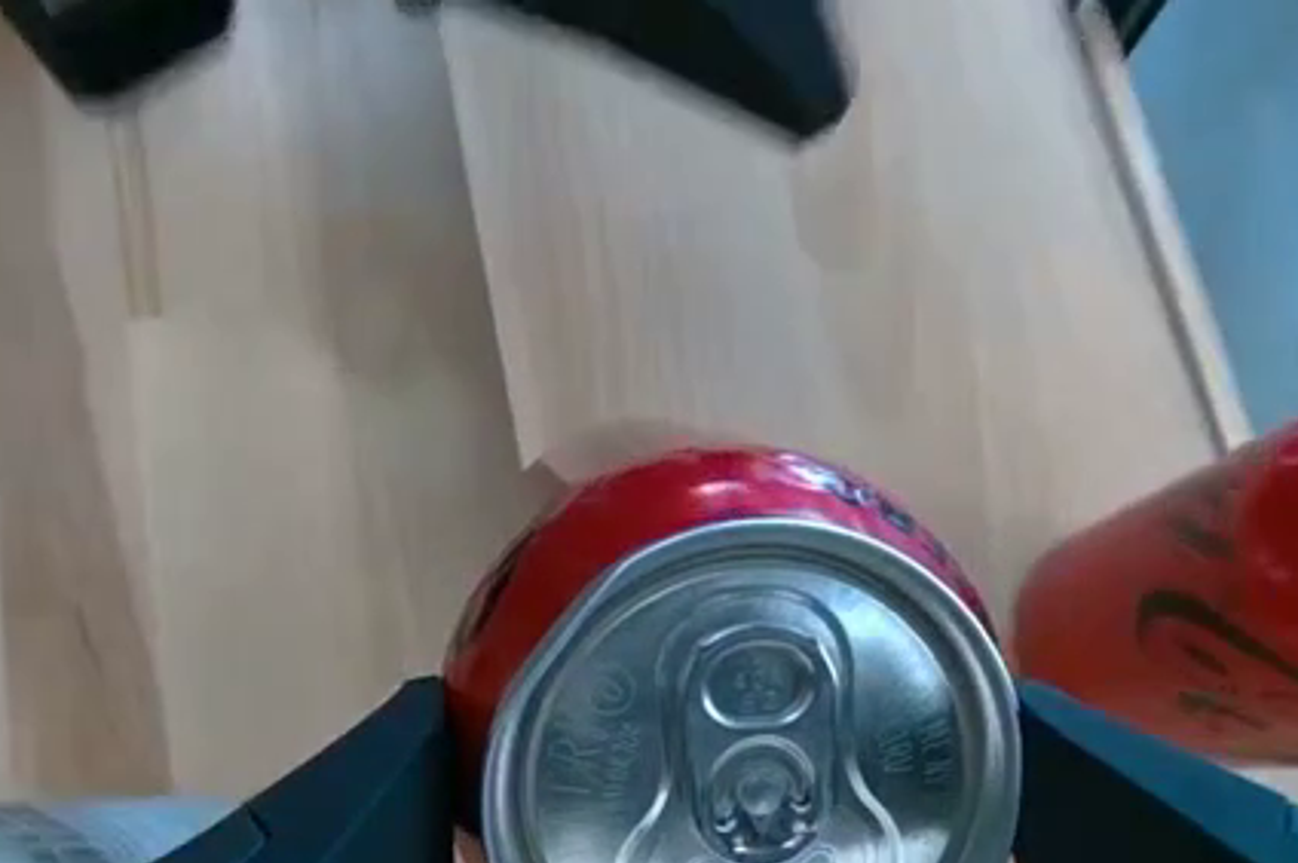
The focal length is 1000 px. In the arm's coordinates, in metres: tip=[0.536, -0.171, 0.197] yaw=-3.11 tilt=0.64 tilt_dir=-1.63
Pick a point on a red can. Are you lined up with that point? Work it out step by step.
Red can: at (739, 735)
Spot straight below the gripper: (753, 722)
Error right in the picture ≈ -0.004 m
Error up in the picture ≈ -0.004 m
Picture right, in the arm's axes = (cos(yaw), sin(yaw)) = (cos(-3.11), sin(-3.11)) = (-1.000, -0.032)
Picture up, in the arm's axes = (-sin(yaw), cos(yaw)) = (0.032, -1.000)
Move = error right · picture right + error up · picture up = -0.004 · (-1.000, -0.032) + (-0.004) · (0.032, -1.000) = (0.004, 0.004) m
Goal = tip + move = (0.536, -0.171) + (0.004, 0.004) = (0.540, -0.167) m
Length of the move = √(0.004² + 0.004²) = 0.006 m
Lined up (within 0.02 m)? 0.006 < 0.02, so yes
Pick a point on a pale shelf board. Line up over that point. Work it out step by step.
Pale shelf board: at (641, 280)
Spot straight below the gripper: (753, 722)
Error right in the picture ≈ -0.007 m
Error up in the picture ≈ 0.141 m
Picture right, in the arm's axes = (cos(yaw), sin(yaw)) = (cos(-3.11), sin(-3.11)) = (-1.000, -0.032)
Picture up, in the arm's axes = (-sin(yaw), cos(yaw)) = (0.032, -1.000)
Move = error right · picture right + error up · picture up = -0.007 · (-1.000, -0.032) + 0.141 · (0.032, -1.000) = (0.012, -0.141) m
Goal = tip + move = (0.536, -0.171) + (0.012, -0.141) = (0.548, -0.312) m
Length of the move = √(0.012² + (-0.141)²) = 0.142 m
Lined up to begin with (within 0.02 m)? 0.142 ≥ 0.02, so no
